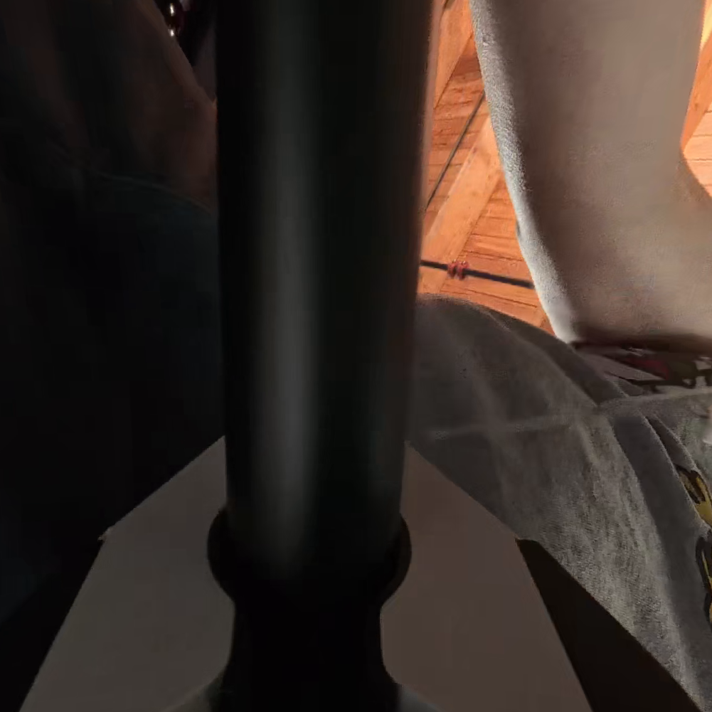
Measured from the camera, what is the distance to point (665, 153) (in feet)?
0.921

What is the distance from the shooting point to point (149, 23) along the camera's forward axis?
240mm

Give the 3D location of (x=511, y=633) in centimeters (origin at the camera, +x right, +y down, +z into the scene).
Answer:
(2.1, 3.8, 7.2)

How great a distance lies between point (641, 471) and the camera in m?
0.224

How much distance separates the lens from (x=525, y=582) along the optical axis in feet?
0.268

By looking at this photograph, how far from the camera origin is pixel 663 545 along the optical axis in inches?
8.18

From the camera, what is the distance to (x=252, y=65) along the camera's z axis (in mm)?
71

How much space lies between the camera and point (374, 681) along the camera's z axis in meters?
0.068

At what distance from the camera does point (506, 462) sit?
0.664ft

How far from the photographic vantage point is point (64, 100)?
20.8 centimetres
